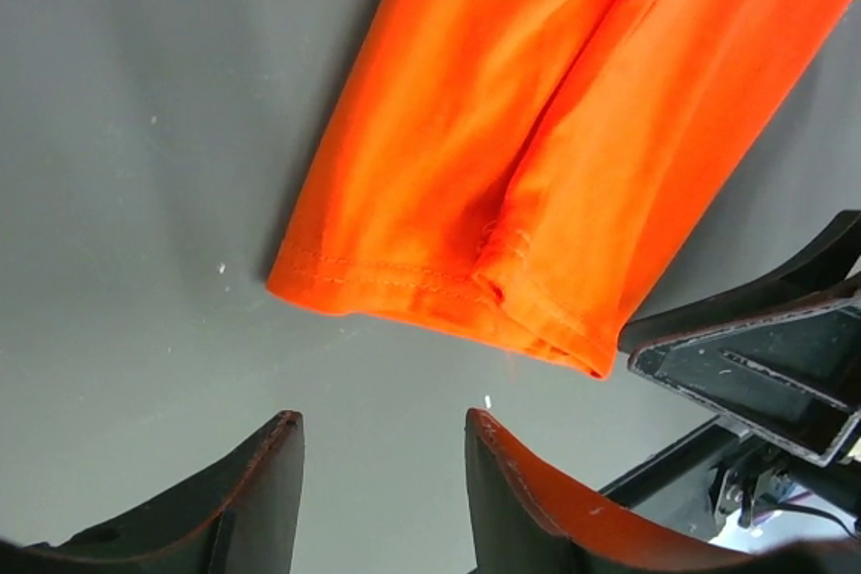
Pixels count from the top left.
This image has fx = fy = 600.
Q: how far do the fingers have to go forward to get to the orange fabric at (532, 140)
A: That'd be 10.4 cm.
Q: sideways move needed to align with the orange fabric?
A: About 5.0 cm right, I think.
